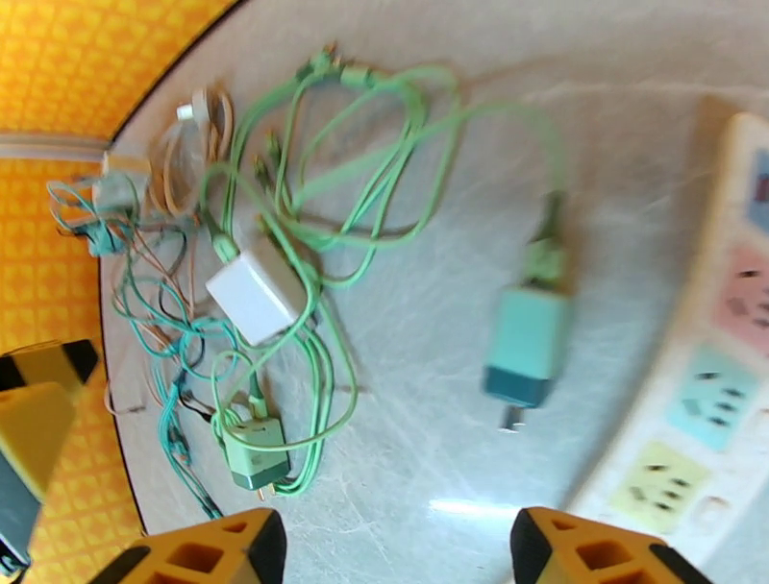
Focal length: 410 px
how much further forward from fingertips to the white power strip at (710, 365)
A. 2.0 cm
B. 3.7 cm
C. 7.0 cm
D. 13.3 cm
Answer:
B
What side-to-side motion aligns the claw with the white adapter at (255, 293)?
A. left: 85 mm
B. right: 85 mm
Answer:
A
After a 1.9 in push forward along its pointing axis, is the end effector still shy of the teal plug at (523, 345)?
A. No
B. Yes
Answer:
B
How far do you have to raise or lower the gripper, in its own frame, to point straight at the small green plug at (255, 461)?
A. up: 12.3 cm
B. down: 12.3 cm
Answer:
B
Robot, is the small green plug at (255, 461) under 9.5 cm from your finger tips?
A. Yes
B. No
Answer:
B
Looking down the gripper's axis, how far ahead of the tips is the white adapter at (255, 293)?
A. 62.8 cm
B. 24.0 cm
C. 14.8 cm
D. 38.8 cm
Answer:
C
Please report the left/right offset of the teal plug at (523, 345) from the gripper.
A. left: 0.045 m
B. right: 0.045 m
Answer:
B
